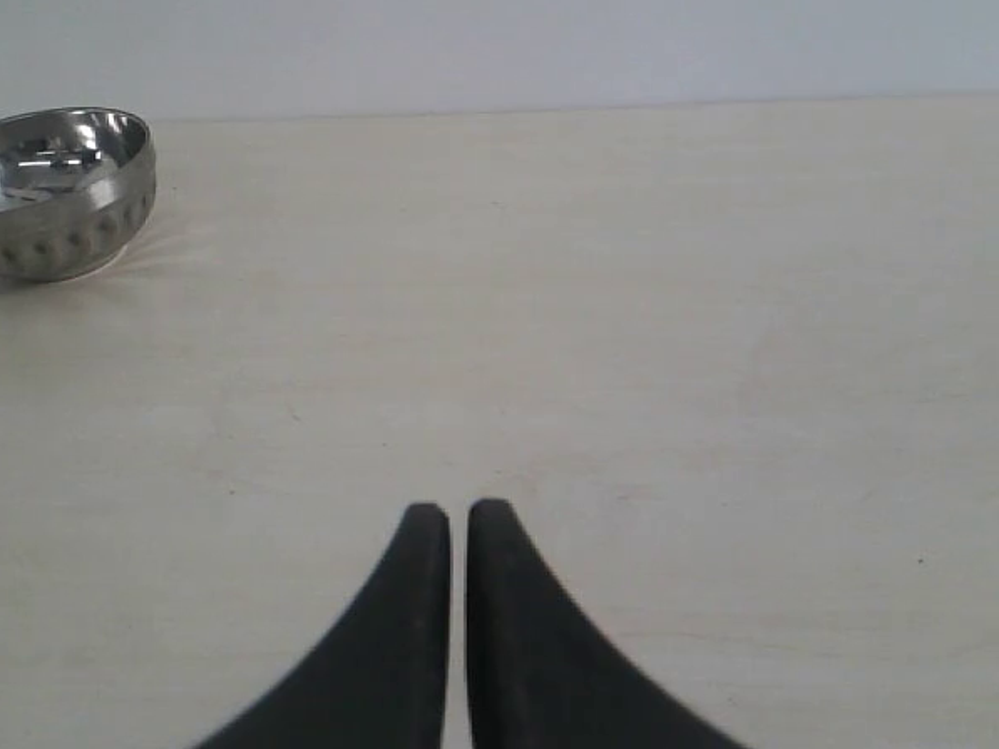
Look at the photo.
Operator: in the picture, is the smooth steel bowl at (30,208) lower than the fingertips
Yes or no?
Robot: No.
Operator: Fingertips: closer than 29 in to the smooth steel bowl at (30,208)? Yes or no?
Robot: Yes.
